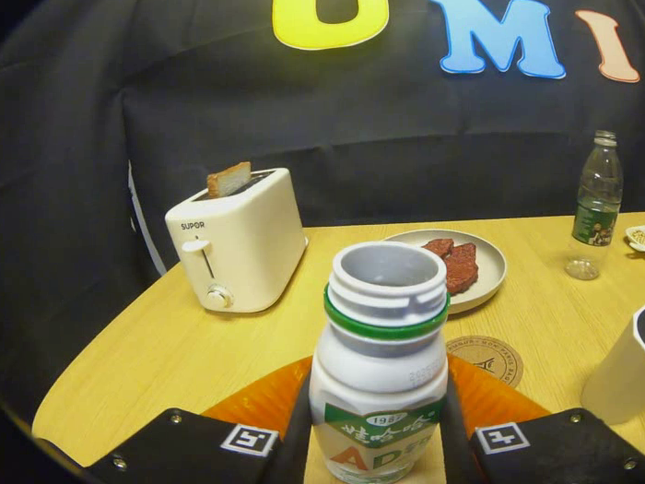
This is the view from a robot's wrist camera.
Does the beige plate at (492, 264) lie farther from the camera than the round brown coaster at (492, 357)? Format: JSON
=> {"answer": true}
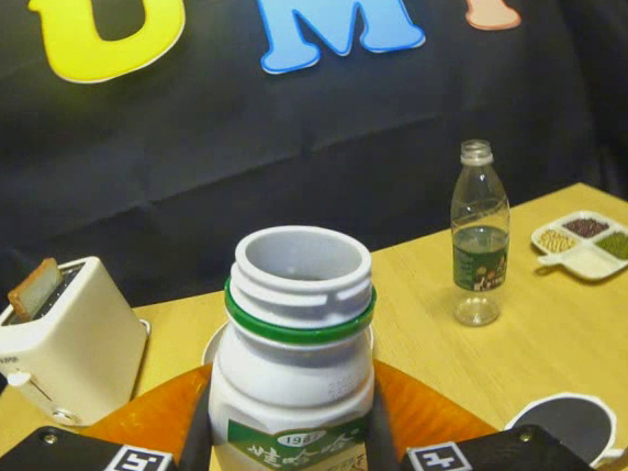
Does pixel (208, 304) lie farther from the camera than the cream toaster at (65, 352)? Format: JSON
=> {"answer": true}
